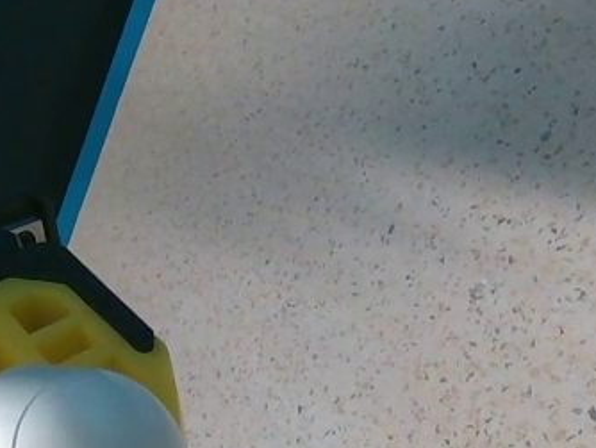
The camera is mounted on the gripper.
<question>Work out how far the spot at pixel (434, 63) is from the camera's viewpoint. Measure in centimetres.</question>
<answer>37.0 centimetres</answer>
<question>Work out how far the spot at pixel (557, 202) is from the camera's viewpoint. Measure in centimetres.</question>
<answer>29.2 centimetres</answer>
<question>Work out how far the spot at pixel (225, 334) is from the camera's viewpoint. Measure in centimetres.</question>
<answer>43.1 centimetres</answer>
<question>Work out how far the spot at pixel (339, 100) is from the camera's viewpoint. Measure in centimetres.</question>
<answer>41.8 centimetres</answer>
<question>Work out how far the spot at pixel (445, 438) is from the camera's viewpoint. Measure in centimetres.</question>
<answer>29.4 centimetres</answer>
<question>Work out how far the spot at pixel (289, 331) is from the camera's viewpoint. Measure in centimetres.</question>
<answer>38.8 centimetres</answer>
